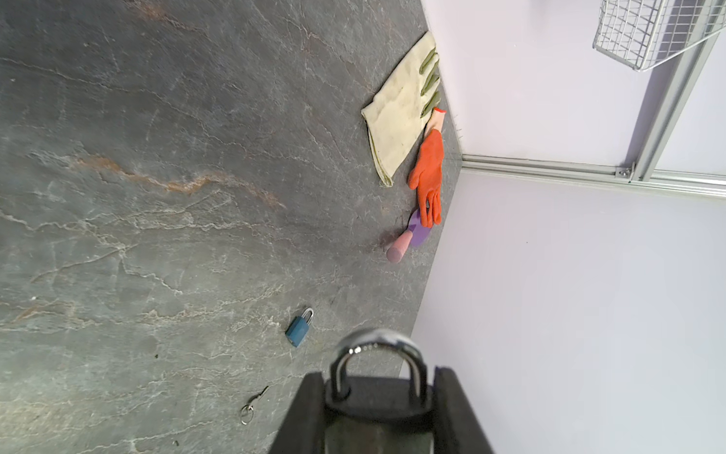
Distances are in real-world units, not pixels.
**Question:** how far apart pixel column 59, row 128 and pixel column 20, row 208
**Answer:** I get 4.5cm.

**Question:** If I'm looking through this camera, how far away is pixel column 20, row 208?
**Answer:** 18.4cm or so.

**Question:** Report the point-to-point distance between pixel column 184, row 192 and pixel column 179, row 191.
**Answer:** It's about 0.4cm.

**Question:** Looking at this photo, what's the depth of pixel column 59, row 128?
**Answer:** Roughly 19.0cm from the viewpoint.

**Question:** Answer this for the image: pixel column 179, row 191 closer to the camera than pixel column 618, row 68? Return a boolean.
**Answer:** true

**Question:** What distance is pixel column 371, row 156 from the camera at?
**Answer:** I'd estimate 47.6cm.

